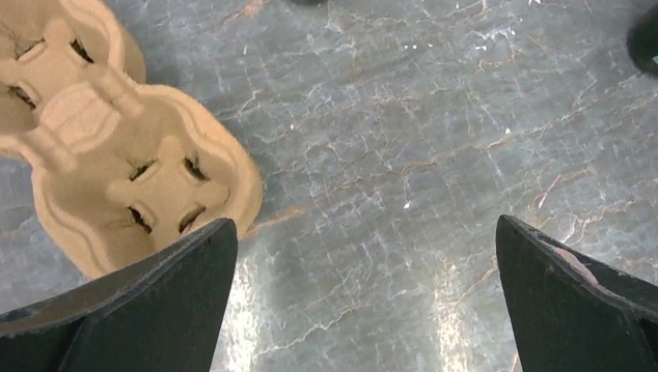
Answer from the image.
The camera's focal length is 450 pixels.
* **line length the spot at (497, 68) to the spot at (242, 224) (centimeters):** 24.8
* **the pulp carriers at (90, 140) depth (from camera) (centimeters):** 26.0
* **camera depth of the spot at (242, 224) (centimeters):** 26.3
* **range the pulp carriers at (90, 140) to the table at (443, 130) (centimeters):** 24.4
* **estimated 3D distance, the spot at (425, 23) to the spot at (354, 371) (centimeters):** 28.0
